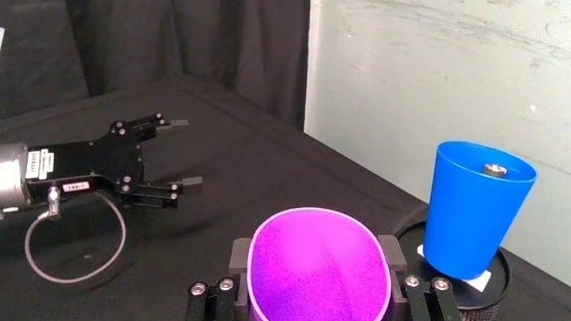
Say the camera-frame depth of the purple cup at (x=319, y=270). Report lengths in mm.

roughly 165 millimetres

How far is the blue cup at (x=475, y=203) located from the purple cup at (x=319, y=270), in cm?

roughly 13.8 centimetres

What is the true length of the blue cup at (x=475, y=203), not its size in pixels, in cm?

roughly 9.5 centimetres

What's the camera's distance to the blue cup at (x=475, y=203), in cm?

roughly 25.4 centimetres

